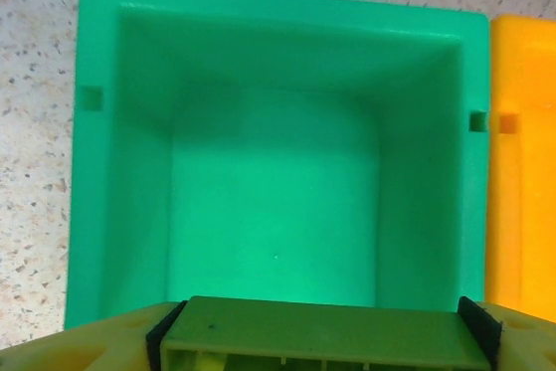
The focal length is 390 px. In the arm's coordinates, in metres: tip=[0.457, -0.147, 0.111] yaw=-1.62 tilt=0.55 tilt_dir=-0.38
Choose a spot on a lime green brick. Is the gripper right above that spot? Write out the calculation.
Lime green brick: pixel (318, 335)
Going straight down, the gripper lands at: (323, 322)
Offset right in the image ≈ -0.004 m
Offset up in the image ≈ 0.003 m
Image right, in the arm's axes = (cos(yaw), sin(yaw)) = (cos(-1.62), sin(-1.62)) = (-0.049, -0.999)
Image up, in the arm's axes = (-sin(yaw), cos(yaw)) = (0.999, -0.049)
Move = offset right × image right + offset up × image up = -0.004 × (-0.049, -0.999) + 0.003 × (0.999, -0.049) = (0.003, 0.004) m
Goal = tip + move = (0.457, -0.147) + (0.003, 0.004) = (0.460, -0.143) m
Length of the move = √(0.003² + 0.004²) = 0.005 m
Lined up (within 0.02 m)? 0.005 < 0.02, so yes
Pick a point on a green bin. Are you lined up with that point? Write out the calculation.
Green bin: pixel (99, 191)
Going straight down, the gripper lands at: (323, 322)
Offset right in the image ≈ -0.057 m
Offset up in the image ≈ 0.032 m
Image right, in the arm's axes = (cos(yaw), sin(yaw)) = (cos(-1.62), sin(-1.62)) = (-0.049, -0.999)
Image up, in the arm's axes = (-sin(yaw), cos(yaw)) = (0.999, -0.049)
Move = offset right × image right + offset up × image up = -0.057 × (-0.049, -0.999) + 0.032 × (0.999, -0.049) = (0.035, 0.055) m
Goal = tip + move = (0.457, -0.147) + (0.035, 0.055) = (0.492, -0.092) m
Length of the move = √(0.035² + 0.055²) = 0.065 m
Lined up (within 0.02 m)? 0.065 ≥ 0.02, so no
